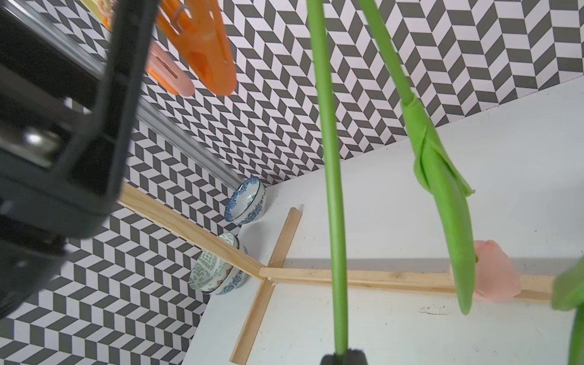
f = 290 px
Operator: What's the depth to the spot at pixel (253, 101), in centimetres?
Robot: Roughly 57.1 cm.
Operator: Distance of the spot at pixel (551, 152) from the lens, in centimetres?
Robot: Its depth is about 29.4 cm.
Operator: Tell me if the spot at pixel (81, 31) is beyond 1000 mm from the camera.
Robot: No
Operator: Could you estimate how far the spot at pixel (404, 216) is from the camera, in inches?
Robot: That's 15.2 in.
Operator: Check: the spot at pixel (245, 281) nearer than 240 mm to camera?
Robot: No
